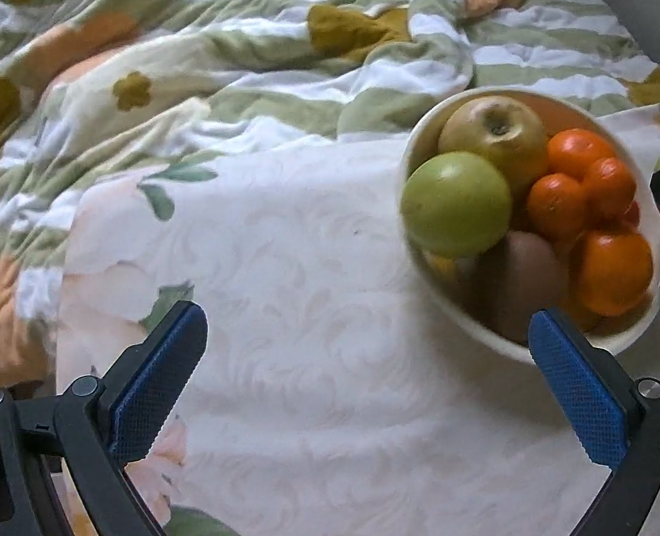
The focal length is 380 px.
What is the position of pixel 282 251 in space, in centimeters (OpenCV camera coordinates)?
(-2.9, -1.0, 23.5)

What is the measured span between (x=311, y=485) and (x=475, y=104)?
0.776 ft

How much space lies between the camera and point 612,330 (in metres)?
0.186

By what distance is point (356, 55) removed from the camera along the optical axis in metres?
0.524

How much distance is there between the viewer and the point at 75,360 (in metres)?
0.209

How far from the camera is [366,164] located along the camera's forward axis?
0.259 meters

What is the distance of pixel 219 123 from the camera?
1.636 ft

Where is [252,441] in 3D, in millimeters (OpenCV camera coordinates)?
(-44, 98, 197)

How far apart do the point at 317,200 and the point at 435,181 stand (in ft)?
0.321

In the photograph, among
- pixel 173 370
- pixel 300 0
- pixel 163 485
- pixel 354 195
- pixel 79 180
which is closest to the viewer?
pixel 173 370

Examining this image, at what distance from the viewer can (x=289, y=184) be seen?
0.253 m

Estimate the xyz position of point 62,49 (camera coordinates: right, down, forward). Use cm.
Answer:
(-51.9, -36.7, 50.1)

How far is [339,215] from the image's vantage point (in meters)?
0.243

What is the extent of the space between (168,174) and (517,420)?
28.5 cm

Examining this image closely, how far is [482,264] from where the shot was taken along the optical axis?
18.8 cm

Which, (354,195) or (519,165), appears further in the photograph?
(354,195)

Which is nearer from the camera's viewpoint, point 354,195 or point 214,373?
point 214,373

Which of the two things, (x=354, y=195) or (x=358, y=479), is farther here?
(x=354, y=195)

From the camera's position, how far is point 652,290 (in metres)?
0.184

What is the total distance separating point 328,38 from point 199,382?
0.529 m

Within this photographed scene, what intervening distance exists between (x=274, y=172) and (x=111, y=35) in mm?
587

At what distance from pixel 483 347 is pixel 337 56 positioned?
50.5 cm

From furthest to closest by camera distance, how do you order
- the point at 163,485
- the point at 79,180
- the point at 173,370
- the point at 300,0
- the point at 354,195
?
the point at 300,0 > the point at 79,180 > the point at 354,195 > the point at 163,485 > the point at 173,370
